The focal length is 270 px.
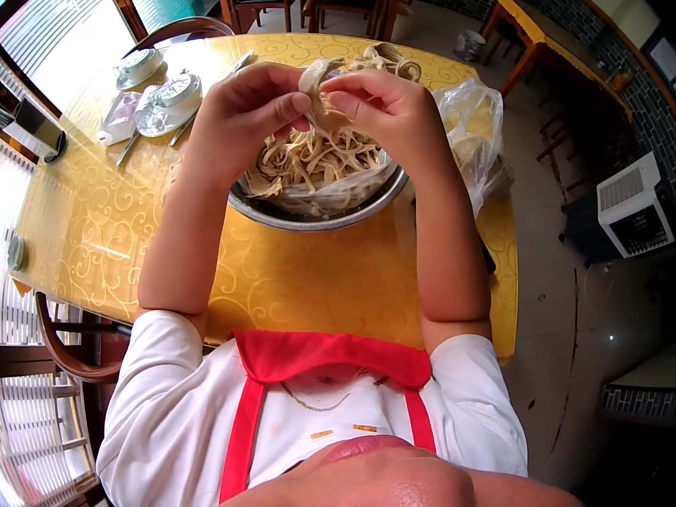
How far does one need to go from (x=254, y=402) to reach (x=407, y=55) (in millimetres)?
702

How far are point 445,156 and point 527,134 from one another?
1.710m

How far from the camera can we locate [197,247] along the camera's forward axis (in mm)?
232

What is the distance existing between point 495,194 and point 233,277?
43.4cm

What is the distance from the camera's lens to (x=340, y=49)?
48.2cm

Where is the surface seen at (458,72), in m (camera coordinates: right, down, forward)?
(0.295, -0.431, 0.495)

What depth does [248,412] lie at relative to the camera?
183 millimetres

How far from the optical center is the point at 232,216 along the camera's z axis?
392 mm

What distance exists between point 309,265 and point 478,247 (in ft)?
0.739

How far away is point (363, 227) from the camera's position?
402mm

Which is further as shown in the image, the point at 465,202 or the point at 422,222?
the point at 422,222

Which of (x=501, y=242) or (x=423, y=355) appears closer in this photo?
(x=423, y=355)

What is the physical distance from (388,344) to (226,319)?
220 millimetres

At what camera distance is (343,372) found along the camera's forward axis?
0.900 feet

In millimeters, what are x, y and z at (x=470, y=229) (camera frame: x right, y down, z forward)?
(135, -25, 251)

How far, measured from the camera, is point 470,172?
39.3cm

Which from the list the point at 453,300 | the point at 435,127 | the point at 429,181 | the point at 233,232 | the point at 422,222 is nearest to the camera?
the point at 435,127

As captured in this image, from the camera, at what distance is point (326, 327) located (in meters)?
0.359

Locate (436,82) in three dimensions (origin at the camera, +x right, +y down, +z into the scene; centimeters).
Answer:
(22.3, -37.3, 48.1)

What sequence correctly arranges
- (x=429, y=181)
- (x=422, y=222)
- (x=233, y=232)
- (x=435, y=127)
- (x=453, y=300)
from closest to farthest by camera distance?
1. (x=435, y=127)
2. (x=429, y=181)
3. (x=422, y=222)
4. (x=453, y=300)
5. (x=233, y=232)

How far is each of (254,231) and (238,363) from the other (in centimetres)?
21.1

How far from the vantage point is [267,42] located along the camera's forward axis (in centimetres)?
47.9

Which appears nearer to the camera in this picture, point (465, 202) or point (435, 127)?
point (435, 127)
